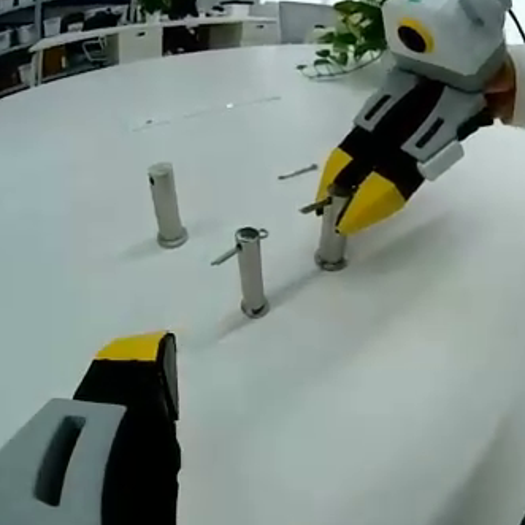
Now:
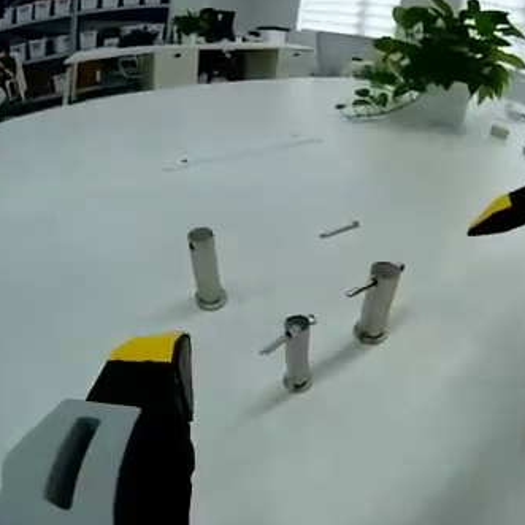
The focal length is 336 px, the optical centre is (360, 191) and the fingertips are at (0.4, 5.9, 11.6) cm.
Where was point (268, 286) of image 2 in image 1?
[227, 220]
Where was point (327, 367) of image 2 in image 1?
[286, 292]
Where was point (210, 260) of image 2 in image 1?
[171, 197]
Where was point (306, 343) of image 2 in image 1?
[259, 259]
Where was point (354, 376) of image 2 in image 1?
[315, 300]
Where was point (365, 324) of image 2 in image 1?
[324, 251]
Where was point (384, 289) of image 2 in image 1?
[338, 207]
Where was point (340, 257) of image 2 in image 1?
[298, 194]
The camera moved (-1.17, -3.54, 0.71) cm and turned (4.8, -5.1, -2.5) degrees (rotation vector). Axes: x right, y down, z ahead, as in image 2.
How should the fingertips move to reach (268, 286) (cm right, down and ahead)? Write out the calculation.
In image 1: (227, 220)
Lens distortion: too large to triangulate
Estimated depth ≈ 27.1 cm
Right of the camera ≈ -7.8 cm
Down from the camera ≈ 8.1 cm
Offset = (right, down, depth) - fingertips = (-7.8, 8.1, 27.1) - (0.4, 5.9, 11.6) = (-8.2, 2.2, 15.5) cm
If I closed now, would that point be between the fingertips? no
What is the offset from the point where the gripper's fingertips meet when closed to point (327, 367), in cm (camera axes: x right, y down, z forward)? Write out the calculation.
In image 1: (286, 292)
Lens distortion: too large to triangulate
Estimated depth ≈ 21.0 cm
Right of the camera ≈ -2.3 cm
Down from the camera ≈ 12.2 cm
Offset = (right, down, depth) - fingertips = (-2.3, 12.2, 21.0) - (0.4, 5.9, 11.6) = (-2.7, 6.3, 9.4) cm
If I closed now, would that point be between the fingertips? no
